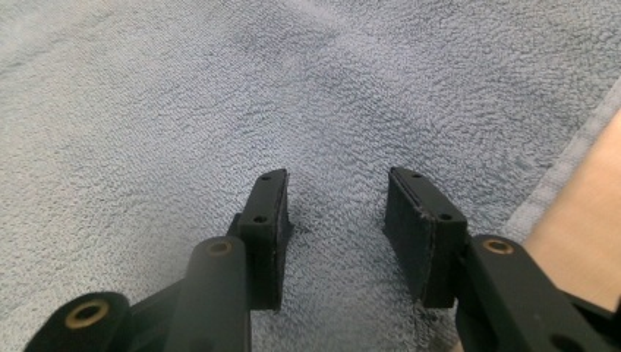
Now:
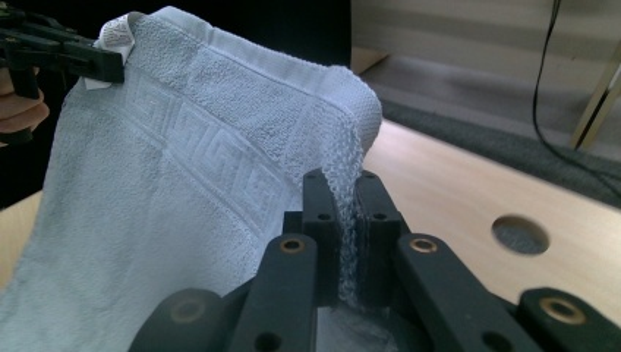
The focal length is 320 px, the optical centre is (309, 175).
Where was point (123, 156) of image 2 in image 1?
out of view
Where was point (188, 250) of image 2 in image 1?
out of view
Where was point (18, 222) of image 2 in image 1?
out of view
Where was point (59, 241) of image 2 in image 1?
out of view
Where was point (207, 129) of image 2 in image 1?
out of view
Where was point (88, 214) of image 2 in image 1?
out of view
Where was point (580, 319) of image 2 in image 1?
on the gripper
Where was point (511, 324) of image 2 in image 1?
on the gripper
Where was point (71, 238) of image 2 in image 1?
out of view
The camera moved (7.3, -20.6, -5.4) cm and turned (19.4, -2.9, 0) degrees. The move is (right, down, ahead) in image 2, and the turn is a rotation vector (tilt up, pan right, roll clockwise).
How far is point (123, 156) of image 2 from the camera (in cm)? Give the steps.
In image 1: out of view, so can't triangulate
Estimated depth ≈ 23.7 cm
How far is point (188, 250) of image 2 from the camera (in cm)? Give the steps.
In image 1: out of view, so can't triangulate
Estimated depth ≈ 19.6 cm
